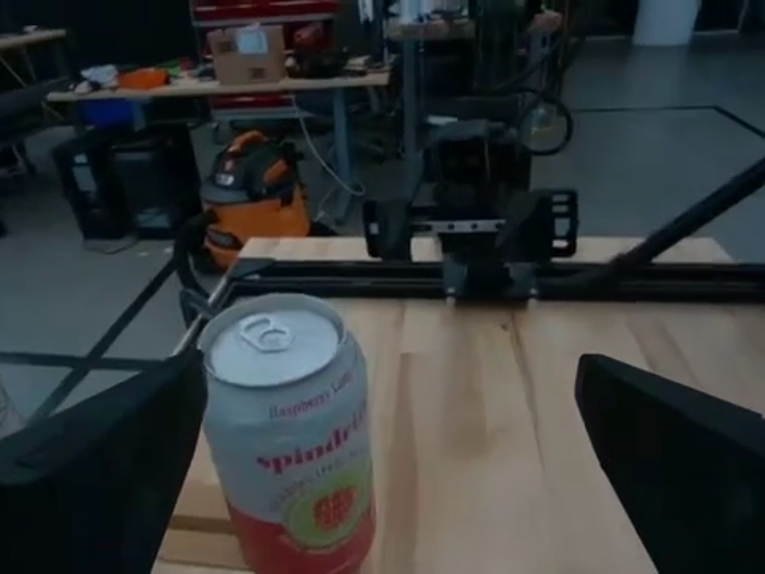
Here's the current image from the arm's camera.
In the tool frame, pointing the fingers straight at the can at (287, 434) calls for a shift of 0.034 m to the left and 0.048 m down.
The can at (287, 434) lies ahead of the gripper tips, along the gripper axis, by 0.049 m.
